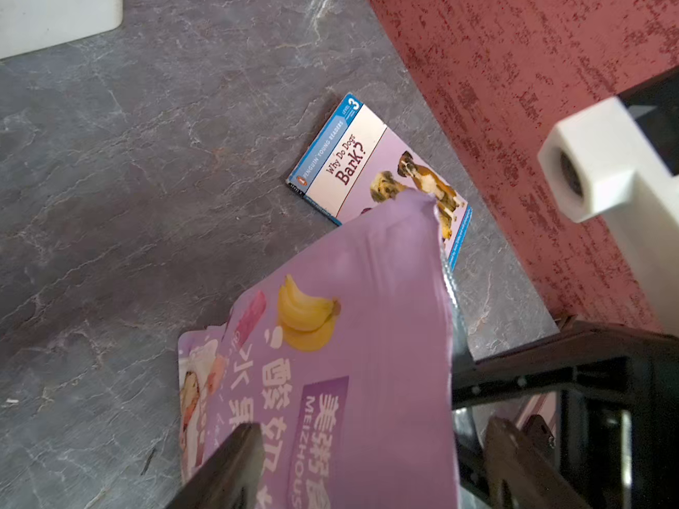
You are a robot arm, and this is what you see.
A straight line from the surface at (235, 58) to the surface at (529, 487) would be 0.441 metres long.
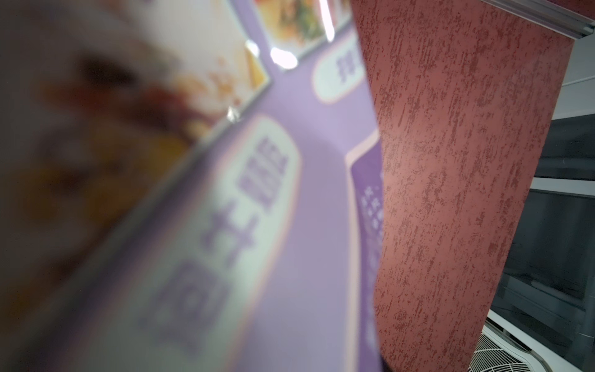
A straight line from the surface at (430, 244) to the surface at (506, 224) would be 0.262 metres long.
